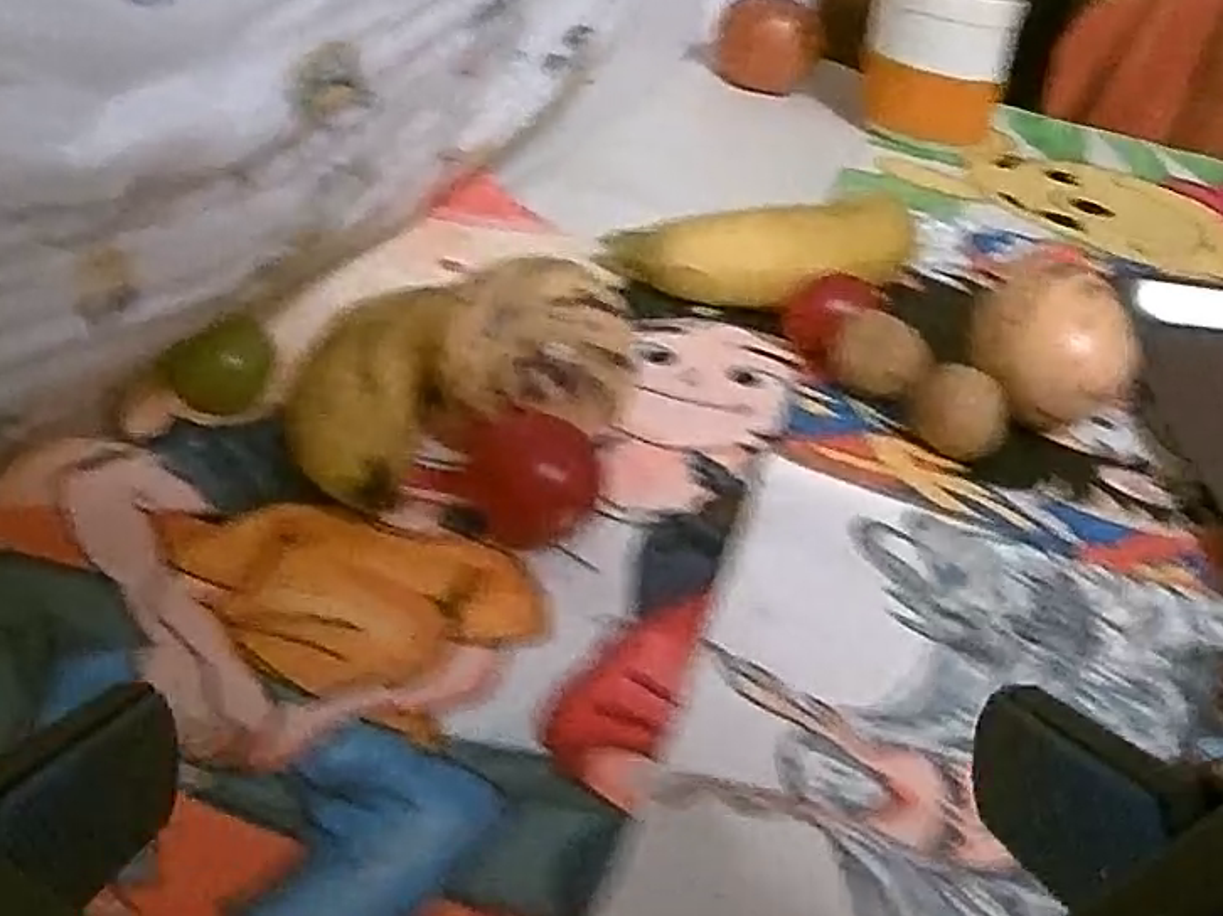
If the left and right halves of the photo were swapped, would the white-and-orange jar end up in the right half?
no
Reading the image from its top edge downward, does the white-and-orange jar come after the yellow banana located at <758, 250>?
no
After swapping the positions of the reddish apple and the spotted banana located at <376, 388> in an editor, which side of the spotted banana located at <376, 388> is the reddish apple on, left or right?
left
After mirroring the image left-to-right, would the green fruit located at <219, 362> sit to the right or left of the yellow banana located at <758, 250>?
right
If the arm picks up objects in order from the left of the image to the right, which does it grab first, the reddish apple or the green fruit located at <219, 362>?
the green fruit
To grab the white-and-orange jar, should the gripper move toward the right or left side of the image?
right
